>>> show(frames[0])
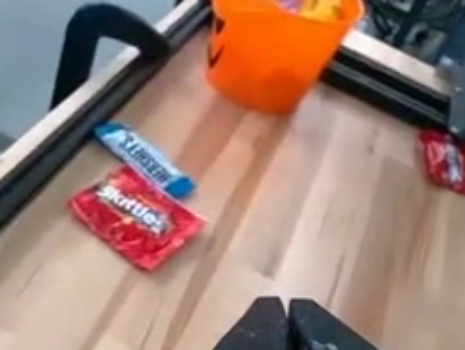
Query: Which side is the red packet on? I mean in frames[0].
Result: left
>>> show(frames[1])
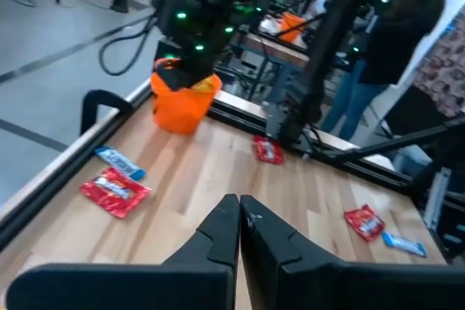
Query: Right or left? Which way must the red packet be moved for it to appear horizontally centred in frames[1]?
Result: right
